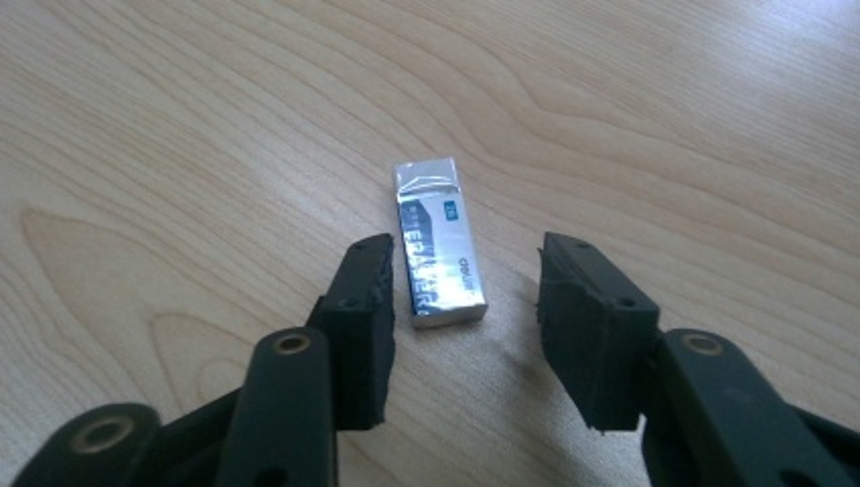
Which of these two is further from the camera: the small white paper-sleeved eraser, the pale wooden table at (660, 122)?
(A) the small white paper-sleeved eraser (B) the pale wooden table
B

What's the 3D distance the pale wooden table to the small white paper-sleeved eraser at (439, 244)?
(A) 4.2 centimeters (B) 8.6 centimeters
B

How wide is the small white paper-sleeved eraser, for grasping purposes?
1.7 centimeters

